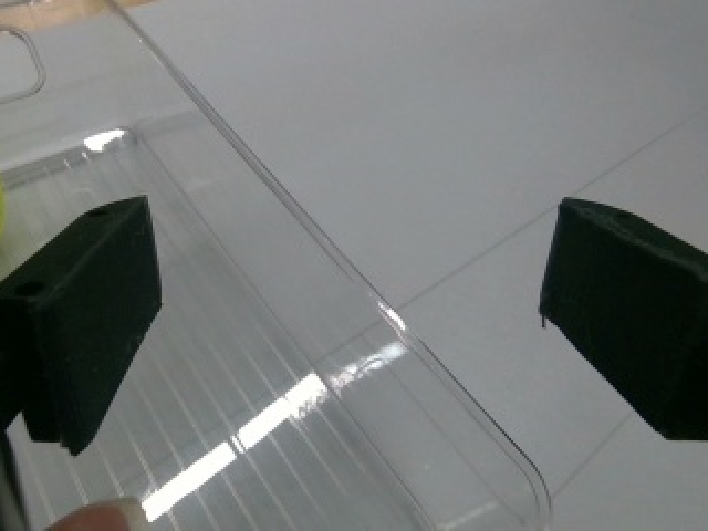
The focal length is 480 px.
the surface at <432, 69> further than 0.79 meters from cam
Write 1 for yes and 0 for no. 0
the surface at <113, 441> further than 0.07 meters from cam
Write 1 for yes and 0 for no. 1
the surface at <220, 248> further than 0.4 meters from cam
Write 1 for yes and 0 for no. 0
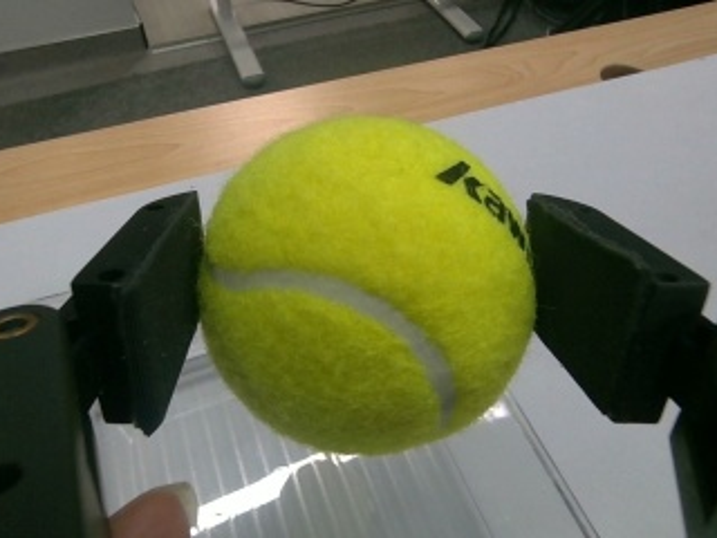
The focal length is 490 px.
the surface at <590, 184> further than 0.4 meters from cam
Write 1 for yes and 0 for no. 0
the surface at <28, 375> further than 0.03 meters from cam
Write 1 for yes and 0 for no. 1
the surface at <534, 36> further than 1 meter from cam
Write 1 for yes and 0 for no. 1
